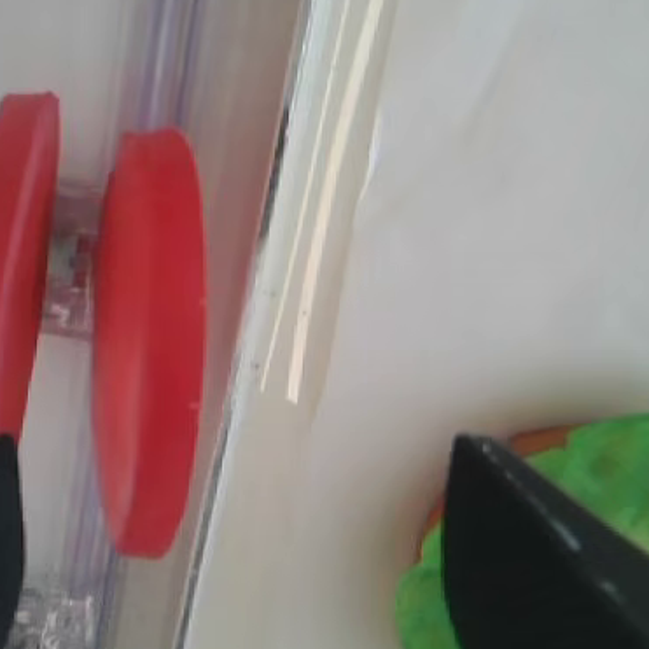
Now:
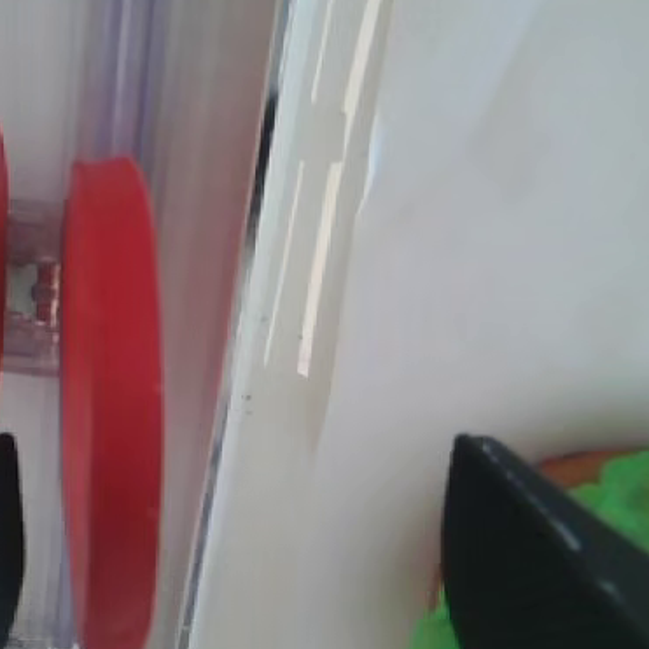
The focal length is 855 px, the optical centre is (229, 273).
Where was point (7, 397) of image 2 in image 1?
[42, 357]
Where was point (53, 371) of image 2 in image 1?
[86, 335]
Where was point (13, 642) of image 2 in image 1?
[31, 593]
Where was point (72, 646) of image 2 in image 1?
[86, 598]
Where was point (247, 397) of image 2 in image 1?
[256, 366]
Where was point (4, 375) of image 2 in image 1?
[43, 337]
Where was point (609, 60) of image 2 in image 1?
[579, 76]
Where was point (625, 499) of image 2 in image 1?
[588, 465]
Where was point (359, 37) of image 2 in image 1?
[366, 47]
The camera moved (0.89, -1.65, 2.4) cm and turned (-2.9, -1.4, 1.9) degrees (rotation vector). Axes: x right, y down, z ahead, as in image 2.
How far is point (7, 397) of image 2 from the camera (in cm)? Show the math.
In image 1: (42, 357)
Lens distortion: small
Corrected for the turn = (42, 357) rotated by (2.9, 1.4, -1.9) degrees = (67, 319)
Shift in y = 319 - 397 = -78 px
Pixels from centre = 319 - 273 = 46 px
Depth = (focal length * move down - pixels from centre * move ahead) / shift = (855 * (-1.65) - 46 * 2.4) / (-78) = (-1410.75 - 110.4) / (-78) = -1521.15 / (-78) = 19.5 cm
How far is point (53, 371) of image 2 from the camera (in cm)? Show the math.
In image 1: (86, 335)
Lens distortion: small
Corrected for the turn = (86, 335) rotated by (2.9, 1.4, -1.9) degrees = (109, 296)
Shift in y = 296 - 371 = -75 px
Pixels from centre = 296 - 273 = 23 px
Depth = (focal length * move down - pixels from centre * move ahead) / shift = (855 * (-1.65) - 23 * 2.4) / (-75) = (-1410.75 - 55.2) / (-75) = -1465.95 / (-75) = 19.5 cm
